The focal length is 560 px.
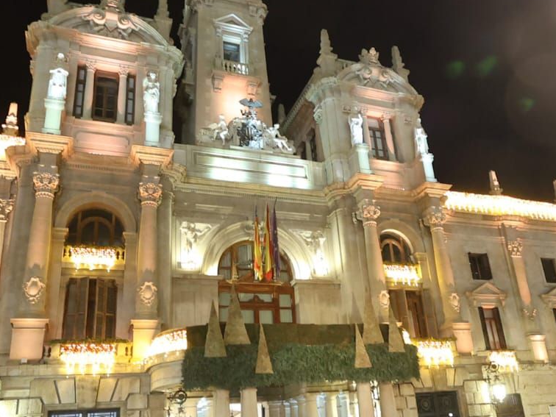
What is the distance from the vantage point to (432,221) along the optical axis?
90.4 ft

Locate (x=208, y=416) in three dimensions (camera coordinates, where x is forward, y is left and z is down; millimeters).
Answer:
(24519, 3038, 9172)

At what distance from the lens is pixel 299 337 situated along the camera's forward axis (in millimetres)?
18703

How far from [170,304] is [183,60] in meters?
14.5

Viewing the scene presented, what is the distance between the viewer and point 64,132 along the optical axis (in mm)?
24057

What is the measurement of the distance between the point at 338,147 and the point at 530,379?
14.8 meters

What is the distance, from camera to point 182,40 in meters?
35.5

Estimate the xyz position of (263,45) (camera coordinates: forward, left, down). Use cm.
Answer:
(3258, 79, -939)

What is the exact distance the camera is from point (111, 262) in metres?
22.3

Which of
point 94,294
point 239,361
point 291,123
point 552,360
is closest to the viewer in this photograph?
point 239,361

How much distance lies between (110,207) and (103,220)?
62 cm

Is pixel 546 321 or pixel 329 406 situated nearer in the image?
pixel 329 406

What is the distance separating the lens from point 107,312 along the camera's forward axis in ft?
71.2

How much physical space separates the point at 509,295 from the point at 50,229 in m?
22.1

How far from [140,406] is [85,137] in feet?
38.2

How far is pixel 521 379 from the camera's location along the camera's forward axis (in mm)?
26081

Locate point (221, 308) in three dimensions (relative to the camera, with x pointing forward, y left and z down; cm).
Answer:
(2379, 240, 427)

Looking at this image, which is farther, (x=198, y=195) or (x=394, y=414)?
(x=198, y=195)

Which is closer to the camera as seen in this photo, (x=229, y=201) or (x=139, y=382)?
(x=139, y=382)

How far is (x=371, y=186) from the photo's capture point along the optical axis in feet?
87.4

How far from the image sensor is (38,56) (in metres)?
25.4

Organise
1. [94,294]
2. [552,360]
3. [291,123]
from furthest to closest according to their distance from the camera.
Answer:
[291,123] > [552,360] > [94,294]

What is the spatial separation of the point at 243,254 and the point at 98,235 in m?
6.23
